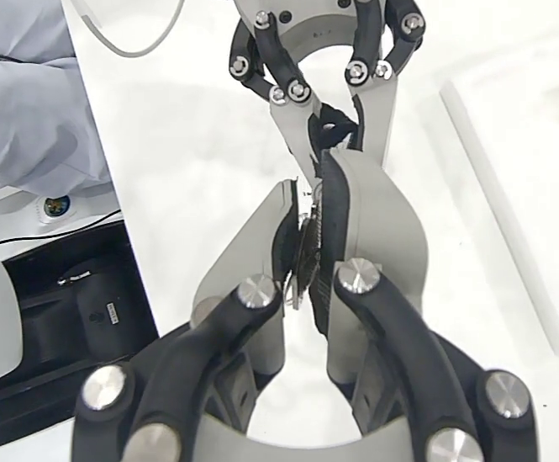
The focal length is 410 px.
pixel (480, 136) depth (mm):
381
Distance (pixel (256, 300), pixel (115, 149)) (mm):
468
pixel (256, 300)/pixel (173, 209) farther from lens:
pixel (173, 209)
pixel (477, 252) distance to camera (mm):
411
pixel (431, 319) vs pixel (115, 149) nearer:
pixel (431, 319)
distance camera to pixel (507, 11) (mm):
423
